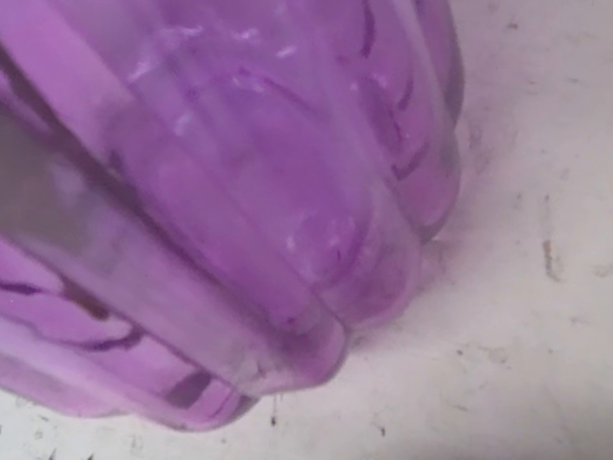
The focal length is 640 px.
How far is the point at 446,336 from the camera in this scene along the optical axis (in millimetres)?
131

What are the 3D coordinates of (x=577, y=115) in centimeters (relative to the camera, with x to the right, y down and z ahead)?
(6.0, -2.4, 13.8)

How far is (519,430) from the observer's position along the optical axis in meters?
0.122

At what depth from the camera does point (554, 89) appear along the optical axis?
14.1 centimetres

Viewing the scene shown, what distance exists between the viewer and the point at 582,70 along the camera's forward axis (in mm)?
141

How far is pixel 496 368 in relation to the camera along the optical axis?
0.127m

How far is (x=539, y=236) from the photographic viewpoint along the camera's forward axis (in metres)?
0.133

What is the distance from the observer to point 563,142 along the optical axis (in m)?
0.137

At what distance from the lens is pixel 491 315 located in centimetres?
13.0

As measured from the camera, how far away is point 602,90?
5.46 inches
